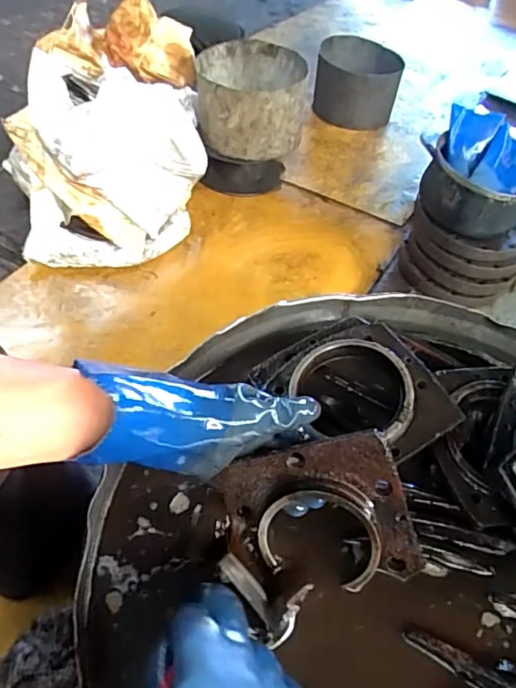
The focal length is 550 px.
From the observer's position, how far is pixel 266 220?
1.436 meters

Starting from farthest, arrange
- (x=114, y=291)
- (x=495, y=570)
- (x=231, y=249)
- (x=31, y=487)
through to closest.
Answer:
(x=231, y=249) → (x=114, y=291) → (x=31, y=487) → (x=495, y=570)

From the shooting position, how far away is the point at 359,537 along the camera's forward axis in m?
0.493

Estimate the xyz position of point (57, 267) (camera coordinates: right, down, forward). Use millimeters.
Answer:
(-455, -173, 1261)

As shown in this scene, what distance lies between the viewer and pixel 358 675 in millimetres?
426

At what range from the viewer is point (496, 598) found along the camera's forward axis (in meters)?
0.466

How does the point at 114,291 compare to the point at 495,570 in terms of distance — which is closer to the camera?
the point at 495,570

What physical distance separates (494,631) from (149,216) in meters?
1.121

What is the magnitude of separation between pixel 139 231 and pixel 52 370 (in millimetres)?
972

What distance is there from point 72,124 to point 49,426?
42.43 inches

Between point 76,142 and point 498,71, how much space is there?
170.9 cm

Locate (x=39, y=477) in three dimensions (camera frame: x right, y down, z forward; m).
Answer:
(-0.271, 0.165, 0.686)

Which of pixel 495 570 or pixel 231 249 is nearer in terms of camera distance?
pixel 495 570

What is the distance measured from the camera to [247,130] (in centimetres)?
137.3

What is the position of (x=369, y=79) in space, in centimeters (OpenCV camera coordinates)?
(33.5, -78.9, 163.6)

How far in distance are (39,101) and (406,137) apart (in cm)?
108.1

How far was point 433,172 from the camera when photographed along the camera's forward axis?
1.111m

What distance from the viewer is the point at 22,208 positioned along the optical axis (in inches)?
55.25

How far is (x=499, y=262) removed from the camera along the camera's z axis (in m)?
1.122

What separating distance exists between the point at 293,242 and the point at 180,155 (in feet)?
1.152

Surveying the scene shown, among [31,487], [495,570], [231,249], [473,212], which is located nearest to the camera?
[495,570]

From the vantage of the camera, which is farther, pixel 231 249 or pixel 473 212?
pixel 231 249

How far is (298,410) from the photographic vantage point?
18.16 inches
